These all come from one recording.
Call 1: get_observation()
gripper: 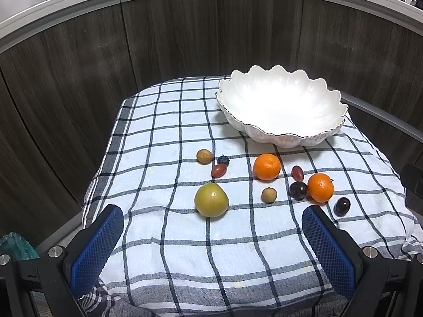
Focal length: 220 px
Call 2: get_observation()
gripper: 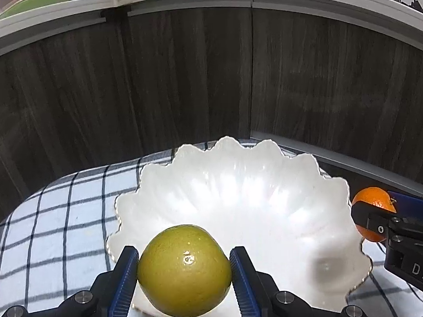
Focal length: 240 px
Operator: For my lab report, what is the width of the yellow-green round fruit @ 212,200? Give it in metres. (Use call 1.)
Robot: It measures about 0.047 metres.
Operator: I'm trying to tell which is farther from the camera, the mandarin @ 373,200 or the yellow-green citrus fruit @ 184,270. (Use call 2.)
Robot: the mandarin
